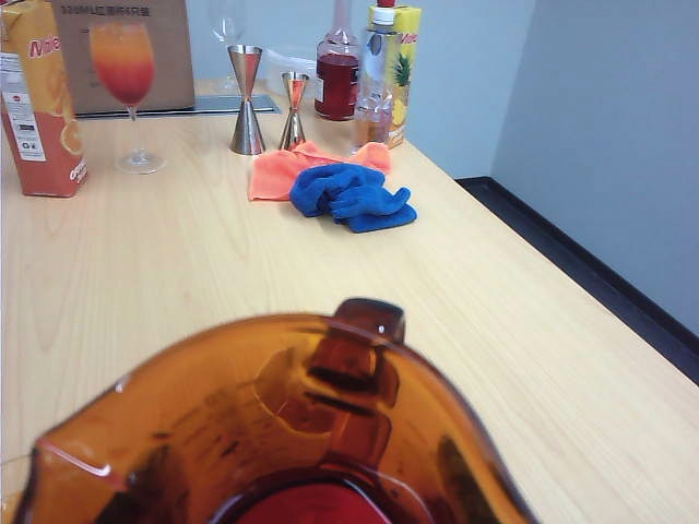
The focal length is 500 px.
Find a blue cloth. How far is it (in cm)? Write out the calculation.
Position in the image: (347, 191)
Edges: (297, 178), (415, 218)
Apparent size = √((415 - 297)² + (218 - 178)²) = 125 px
True size ≈ 17.3 cm
Distance from the camera = focal length × true size / apparent size = 500 × 17.3 / 125 = 69.2 cm
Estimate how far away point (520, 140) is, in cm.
233.2
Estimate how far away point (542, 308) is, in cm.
57.4
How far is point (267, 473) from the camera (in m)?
0.092
